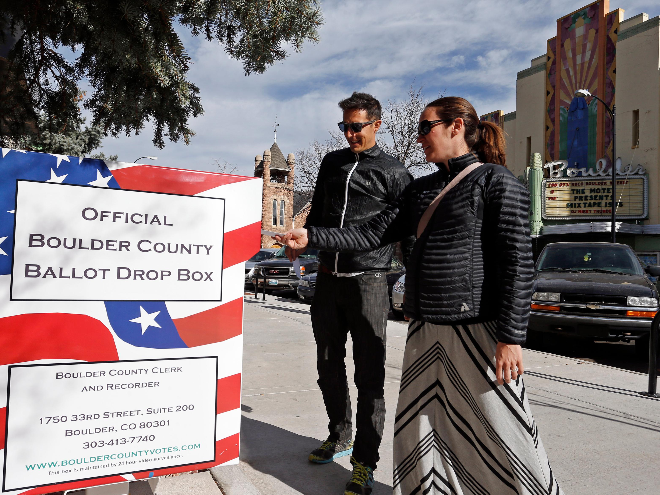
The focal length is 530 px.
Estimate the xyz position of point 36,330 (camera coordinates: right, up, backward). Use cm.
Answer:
(-115, -33, -204)

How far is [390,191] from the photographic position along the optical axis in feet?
10.0

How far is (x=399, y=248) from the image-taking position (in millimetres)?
3195

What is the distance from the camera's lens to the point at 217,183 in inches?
95.3

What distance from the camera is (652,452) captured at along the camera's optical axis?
3.44 meters

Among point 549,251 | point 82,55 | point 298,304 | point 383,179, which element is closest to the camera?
point 383,179

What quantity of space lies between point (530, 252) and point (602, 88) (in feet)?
98.0

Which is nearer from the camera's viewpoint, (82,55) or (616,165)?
(82,55)

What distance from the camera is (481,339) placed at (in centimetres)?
217

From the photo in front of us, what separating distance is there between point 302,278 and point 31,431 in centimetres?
1262

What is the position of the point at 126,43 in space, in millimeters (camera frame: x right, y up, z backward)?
(-1323, 1321, -3390)

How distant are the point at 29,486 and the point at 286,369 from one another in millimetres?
3788

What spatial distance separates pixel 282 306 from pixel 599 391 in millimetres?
8798

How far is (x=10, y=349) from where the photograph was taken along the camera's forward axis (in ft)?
6.56

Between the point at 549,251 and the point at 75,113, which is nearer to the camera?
the point at 75,113

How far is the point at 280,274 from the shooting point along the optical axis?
57.7 ft

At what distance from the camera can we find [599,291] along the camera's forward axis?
24.2 feet

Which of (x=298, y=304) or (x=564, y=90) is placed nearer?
(x=298, y=304)

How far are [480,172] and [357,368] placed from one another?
4.34ft

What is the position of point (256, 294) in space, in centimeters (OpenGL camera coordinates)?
(-200, -128, -1423)

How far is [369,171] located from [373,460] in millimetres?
1592

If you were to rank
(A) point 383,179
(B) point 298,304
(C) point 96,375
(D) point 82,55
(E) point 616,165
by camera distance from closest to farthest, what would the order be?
(C) point 96,375 → (A) point 383,179 → (D) point 82,55 → (B) point 298,304 → (E) point 616,165

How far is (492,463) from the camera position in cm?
213
